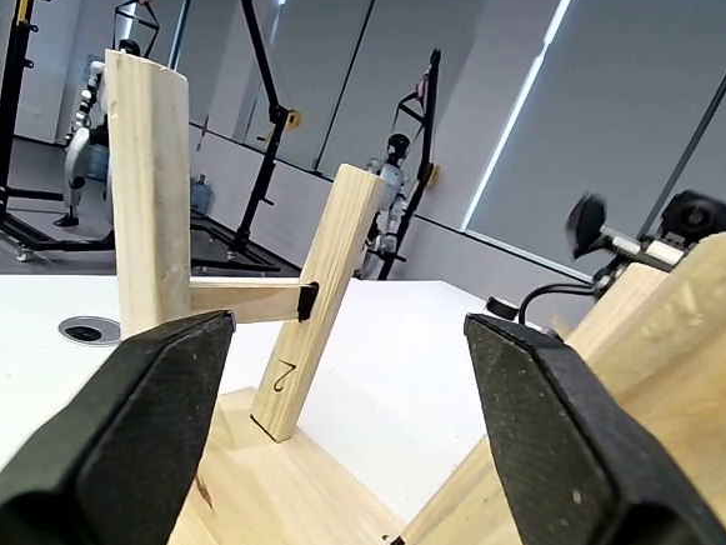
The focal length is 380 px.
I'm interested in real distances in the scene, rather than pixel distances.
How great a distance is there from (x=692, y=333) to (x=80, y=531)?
123mm

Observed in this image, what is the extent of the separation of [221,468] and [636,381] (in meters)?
0.253

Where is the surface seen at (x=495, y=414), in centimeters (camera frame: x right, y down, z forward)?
(2.9, 3.1, 8.1)

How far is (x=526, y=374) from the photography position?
0.225 ft

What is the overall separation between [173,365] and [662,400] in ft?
0.380

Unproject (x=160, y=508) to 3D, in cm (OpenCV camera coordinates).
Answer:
(-3.5, 4.1, 6.3)

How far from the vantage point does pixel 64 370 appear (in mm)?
305

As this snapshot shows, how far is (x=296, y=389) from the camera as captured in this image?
28.9cm

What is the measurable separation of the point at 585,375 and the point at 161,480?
0.248 feet

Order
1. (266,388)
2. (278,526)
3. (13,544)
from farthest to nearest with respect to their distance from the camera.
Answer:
(266,388), (278,526), (13,544)

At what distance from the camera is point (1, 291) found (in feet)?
1.222

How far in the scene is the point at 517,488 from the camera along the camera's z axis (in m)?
0.070

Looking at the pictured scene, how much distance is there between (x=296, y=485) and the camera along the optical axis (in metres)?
0.267

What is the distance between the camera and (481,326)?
0.298 feet

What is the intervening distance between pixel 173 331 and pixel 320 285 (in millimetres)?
188

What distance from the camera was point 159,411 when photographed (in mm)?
64

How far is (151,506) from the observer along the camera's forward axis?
6.1cm

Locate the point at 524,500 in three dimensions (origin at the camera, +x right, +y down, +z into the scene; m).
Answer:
(0.029, 0.041, 0.067)

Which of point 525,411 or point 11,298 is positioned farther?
point 11,298

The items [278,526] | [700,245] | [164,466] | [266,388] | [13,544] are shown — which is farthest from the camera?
[266,388]

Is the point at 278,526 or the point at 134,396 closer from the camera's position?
the point at 134,396

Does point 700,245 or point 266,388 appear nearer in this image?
point 700,245

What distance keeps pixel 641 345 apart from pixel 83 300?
49.6 cm
